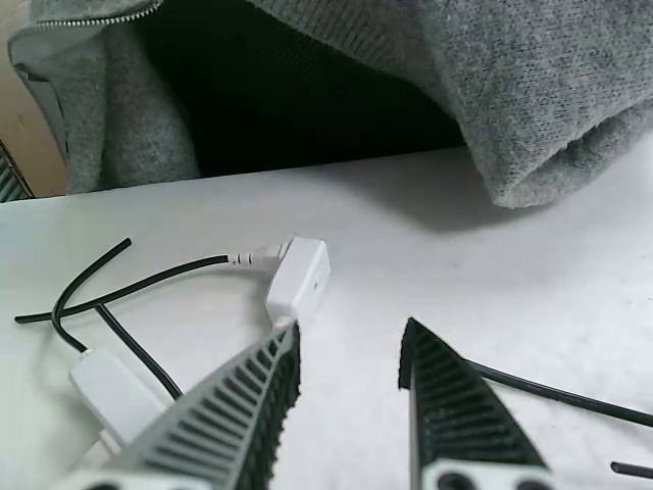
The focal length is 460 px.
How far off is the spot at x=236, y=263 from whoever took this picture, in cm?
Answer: Roughly 26.5 centimetres.
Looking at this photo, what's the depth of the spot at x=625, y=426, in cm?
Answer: Close to 18.7 centimetres.
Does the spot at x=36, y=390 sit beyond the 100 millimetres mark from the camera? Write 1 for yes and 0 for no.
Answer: 1
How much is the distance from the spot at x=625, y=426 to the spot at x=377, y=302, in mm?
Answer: Around 118 millimetres, point to point.
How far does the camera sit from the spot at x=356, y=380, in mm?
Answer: About 215 millimetres.
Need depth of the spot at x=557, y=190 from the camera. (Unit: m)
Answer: The camera is 0.269 metres from the spot at x=557, y=190.
